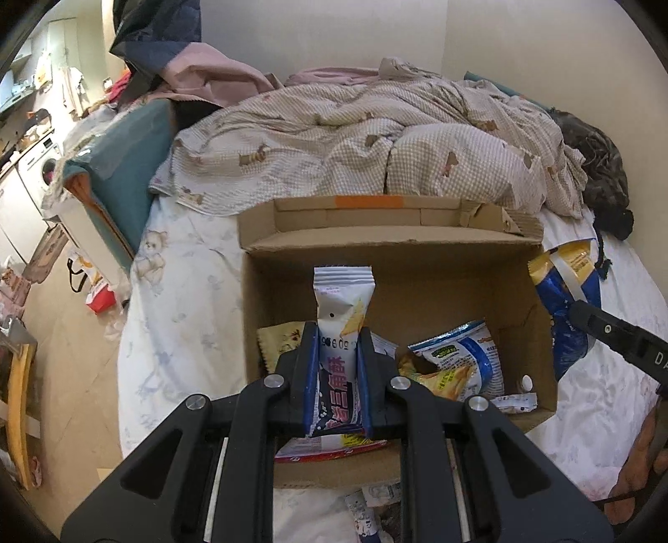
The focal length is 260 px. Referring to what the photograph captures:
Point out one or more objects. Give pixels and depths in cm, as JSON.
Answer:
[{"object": "open brown cardboard box", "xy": [418, 255], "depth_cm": 21.4}, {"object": "narrow white-and-blue snack packet", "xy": [340, 318], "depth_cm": 11.1}]

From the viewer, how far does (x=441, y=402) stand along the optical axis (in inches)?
2.72

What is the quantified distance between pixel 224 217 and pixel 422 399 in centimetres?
45.6

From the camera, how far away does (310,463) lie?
173 mm

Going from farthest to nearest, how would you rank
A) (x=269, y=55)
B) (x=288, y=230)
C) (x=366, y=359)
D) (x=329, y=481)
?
(x=269, y=55) → (x=288, y=230) → (x=329, y=481) → (x=366, y=359)

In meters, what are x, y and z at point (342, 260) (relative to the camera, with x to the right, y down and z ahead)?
(0.005, -0.006, 0.213)

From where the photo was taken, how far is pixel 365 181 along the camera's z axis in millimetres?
452

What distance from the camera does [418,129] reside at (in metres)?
0.426

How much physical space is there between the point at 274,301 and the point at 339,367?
0.169m

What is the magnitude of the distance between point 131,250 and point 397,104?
0.635 m

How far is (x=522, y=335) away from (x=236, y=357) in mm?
337

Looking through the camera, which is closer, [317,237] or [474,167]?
[317,237]

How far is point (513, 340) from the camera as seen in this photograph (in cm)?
24.3

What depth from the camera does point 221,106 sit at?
639mm

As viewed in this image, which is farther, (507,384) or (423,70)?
(423,70)

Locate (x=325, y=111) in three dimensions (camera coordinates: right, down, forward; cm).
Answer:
(-2.4, -35.5, 50.7)

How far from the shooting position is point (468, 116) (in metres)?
0.482

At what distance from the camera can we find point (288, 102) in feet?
1.698
